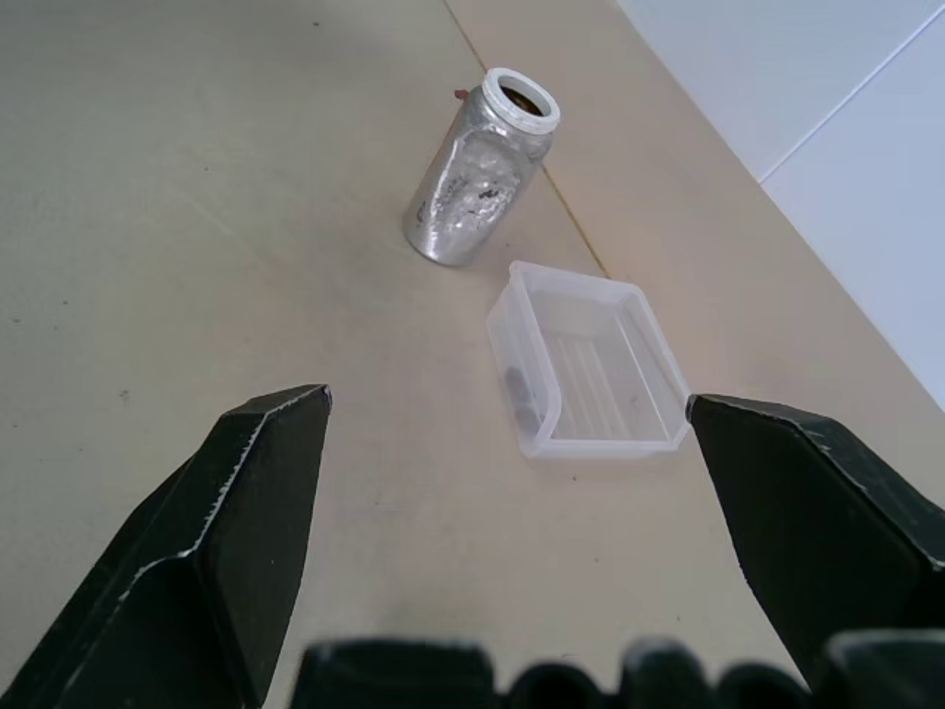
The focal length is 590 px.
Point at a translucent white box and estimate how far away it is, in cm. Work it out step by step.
Location: (592, 377)
Endpoints: (496, 359), (674, 359)
Apparent size = 674 - 496 = 178 px
Actual size ≈ 10.2 cm
Depth = focal length × actual size / apparent size = 590 × 10.2 / 178 = 33.8 cm
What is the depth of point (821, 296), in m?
0.61
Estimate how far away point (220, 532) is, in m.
0.06
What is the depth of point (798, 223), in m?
0.70
